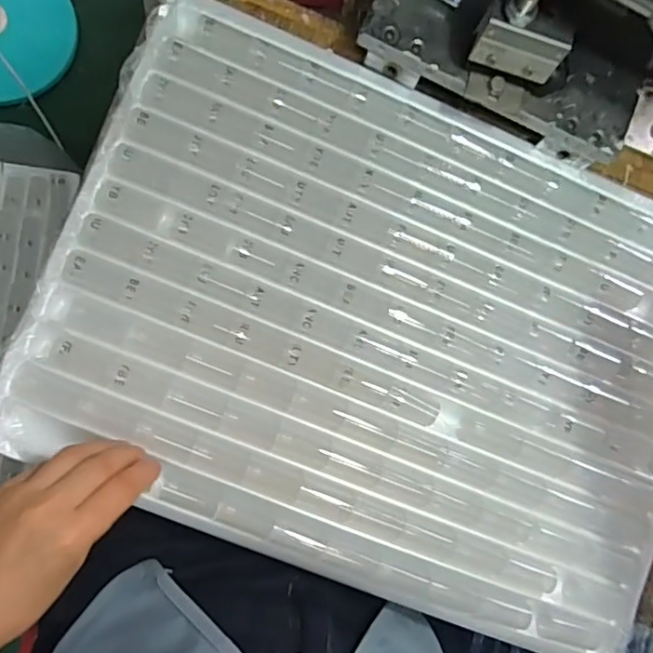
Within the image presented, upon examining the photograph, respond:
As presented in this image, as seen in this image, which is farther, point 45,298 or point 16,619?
point 45,298

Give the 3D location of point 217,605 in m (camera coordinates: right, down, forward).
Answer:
(-0.075, 0.191, 0.370)

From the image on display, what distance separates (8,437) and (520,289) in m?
0.360

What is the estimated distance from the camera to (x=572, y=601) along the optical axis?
0.391 meters

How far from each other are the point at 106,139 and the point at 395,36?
0.674 ft

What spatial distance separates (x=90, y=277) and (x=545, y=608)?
382 mm

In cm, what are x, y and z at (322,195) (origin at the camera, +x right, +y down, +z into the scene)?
(-0.3, -8.8, 40.3)

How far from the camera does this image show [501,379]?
40.4cm

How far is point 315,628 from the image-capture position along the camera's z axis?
36.3 cm

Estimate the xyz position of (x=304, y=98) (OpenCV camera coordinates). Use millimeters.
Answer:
(-16, -156, 413)

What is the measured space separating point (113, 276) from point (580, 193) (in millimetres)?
339

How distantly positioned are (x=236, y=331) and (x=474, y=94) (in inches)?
9.12

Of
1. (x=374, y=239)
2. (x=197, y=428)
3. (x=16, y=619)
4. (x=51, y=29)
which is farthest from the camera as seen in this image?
(x=51, y=29)

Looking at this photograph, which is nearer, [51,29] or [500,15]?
[500,15]

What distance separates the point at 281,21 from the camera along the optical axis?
43.6 centimetres

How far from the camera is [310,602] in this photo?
0.391 metres

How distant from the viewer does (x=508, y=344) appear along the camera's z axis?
40.9 centimetres

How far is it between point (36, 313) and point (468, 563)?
332 mm

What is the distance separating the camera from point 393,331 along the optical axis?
0.396m

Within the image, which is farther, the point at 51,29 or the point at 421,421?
the point at 51,29

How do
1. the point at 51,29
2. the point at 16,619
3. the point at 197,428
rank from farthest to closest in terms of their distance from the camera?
1. the point at 51,29
2. the point at 197,428
3. the point at 16,619

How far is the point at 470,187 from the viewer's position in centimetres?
42.0

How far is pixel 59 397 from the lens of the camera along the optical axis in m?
0.351
